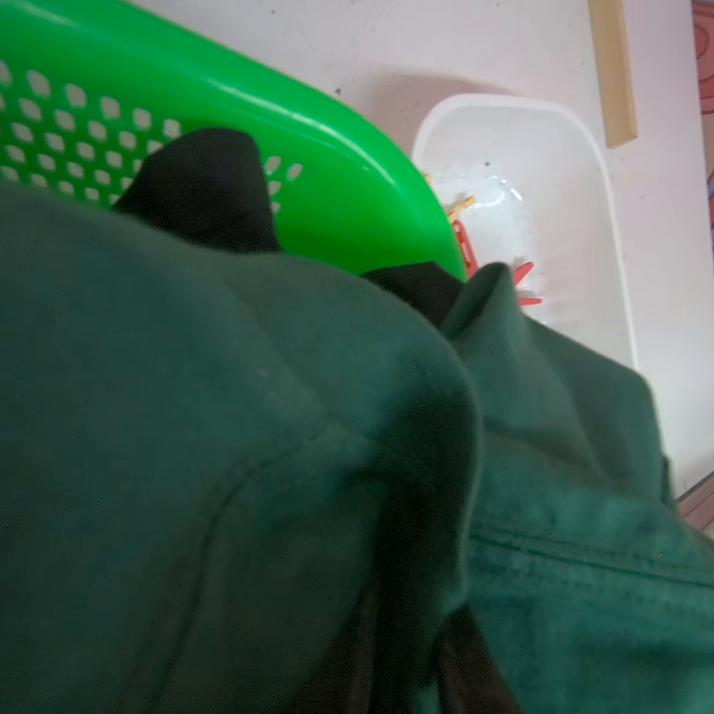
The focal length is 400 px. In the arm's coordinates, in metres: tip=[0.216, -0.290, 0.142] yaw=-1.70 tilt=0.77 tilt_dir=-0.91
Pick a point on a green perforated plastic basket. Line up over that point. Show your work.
Green perforated plastic basket: at (57, 87)
Spot straight below the gripper: (255, 469)
Offset right in the picture ≈ -0.071 m
Offset up in the picture ≈ 0.113 m
Picture right, in the arm's axes = (cos(yaw), sin(yaw)) = (cos(-1.70), sin(-1.70)) = (-0.129, -0.992)
Picture up, in the arm's axes = (-sin(yaw), cos(yaw)) = (0.992, -0.129)
Move = offset right × picture right + offset up × picture up = -0.071 × (-0.129, -0.992) + 0.113 × (0.992, -0.129) = (0.121, 0.056) m
Target = tip + move = (0.216, -0.290) + (0.121, 0.056) = (0.337, -0.234) m
Length of the move = √(0.121² + 0.056²) = 0.133 m
Lined up already (within 0.02 m)? 0.133 ≥ 0.02, so no
